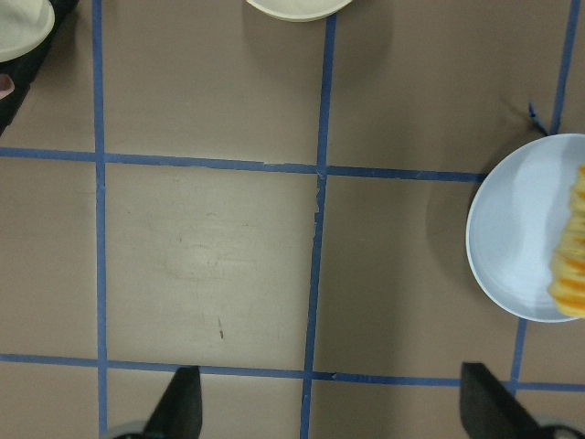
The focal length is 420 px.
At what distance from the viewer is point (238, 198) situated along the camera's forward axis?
46.1 cm

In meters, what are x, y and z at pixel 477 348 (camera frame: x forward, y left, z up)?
(0.487, -0.210, -0.147)

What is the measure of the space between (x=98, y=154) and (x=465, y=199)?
0.399 m

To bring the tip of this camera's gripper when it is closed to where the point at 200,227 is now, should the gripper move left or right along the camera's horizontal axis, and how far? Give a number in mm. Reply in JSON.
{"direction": "left", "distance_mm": 116}

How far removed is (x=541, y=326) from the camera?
18.98 inches

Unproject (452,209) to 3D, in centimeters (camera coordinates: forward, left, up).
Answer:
(46.1, -17.1, 1.2)

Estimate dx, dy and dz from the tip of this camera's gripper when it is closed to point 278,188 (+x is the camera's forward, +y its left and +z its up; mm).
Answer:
(299, 30, 93)

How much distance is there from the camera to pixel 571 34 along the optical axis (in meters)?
0.430

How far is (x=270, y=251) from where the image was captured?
470 mm

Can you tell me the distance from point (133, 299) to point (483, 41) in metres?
0.467

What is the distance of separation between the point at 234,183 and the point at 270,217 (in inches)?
2.09

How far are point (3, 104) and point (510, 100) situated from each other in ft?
1.718

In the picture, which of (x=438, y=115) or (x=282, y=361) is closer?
(x=438, y=115)

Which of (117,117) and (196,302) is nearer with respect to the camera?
(117,117)

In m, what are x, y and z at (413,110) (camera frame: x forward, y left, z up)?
(0.445, -0.124, 0.116)

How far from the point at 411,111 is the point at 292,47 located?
0.459 ft

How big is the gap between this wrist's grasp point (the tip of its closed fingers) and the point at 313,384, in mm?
361

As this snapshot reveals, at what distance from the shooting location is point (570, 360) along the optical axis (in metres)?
0.488

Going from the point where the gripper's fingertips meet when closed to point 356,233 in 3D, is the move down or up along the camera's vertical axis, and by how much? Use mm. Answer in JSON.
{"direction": "up", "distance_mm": 44}

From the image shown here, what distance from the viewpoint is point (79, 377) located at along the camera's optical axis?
49.7 centimetres

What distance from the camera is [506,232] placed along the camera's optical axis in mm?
462

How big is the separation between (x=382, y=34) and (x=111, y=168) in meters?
0.318

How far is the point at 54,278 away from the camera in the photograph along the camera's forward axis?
47.7 cm

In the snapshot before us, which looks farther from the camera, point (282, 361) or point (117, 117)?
point (282, 361)

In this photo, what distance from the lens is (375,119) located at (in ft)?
1.465
